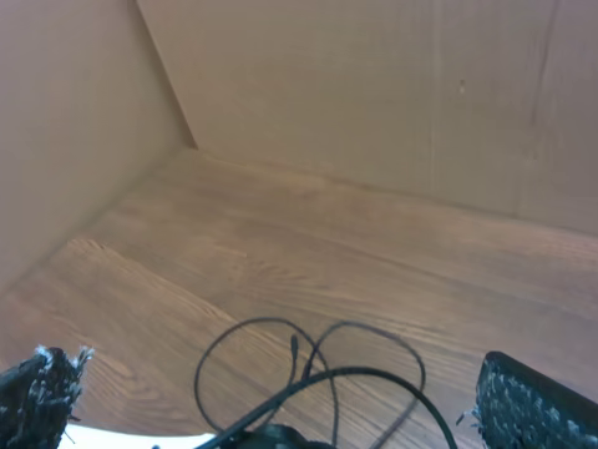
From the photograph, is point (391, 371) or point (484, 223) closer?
point (391, 371)

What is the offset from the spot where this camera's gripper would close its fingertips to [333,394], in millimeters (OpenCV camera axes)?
(49, 193, 447)

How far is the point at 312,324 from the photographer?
2.064ft

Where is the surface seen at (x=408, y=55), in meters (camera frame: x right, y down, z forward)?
(0.165, -0.256, 0.616)

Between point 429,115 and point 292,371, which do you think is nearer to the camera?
point 292,371

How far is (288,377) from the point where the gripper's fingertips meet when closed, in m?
0.51

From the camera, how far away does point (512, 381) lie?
83 mm

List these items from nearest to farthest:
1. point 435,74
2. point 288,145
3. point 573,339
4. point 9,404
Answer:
point 9,404 → point 573,339 → point 435,74 → point 288,145

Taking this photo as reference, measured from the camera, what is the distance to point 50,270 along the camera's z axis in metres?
0.89

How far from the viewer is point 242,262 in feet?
2.51

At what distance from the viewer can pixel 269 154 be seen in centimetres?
96.5

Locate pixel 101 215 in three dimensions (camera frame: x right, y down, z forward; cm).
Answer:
(-50.4, -2.4, 100.8)

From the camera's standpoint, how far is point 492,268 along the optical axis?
628 mm

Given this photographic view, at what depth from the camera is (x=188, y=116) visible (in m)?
1.06

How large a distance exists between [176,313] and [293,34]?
53.4 cm

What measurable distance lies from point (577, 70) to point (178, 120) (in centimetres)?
90.9

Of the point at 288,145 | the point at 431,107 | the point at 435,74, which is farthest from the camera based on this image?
the point at 288,145

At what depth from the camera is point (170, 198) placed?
0.99 meters

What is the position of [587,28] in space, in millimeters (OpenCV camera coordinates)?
(332, -226, 473)

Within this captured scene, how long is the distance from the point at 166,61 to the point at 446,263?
0.79 m

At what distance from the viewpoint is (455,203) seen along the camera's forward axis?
0.74 meters

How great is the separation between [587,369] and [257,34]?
727 millimetres

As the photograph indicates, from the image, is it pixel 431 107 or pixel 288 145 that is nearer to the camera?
pixel 431 107

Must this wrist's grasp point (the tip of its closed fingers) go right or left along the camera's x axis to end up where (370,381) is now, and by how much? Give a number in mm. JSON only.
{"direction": "right", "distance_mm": 99}

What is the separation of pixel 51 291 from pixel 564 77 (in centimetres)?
97.7

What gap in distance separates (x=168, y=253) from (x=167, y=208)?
161 millimetres

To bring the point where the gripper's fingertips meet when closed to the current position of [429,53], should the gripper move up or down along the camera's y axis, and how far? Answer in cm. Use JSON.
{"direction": "up", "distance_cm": 28.5}
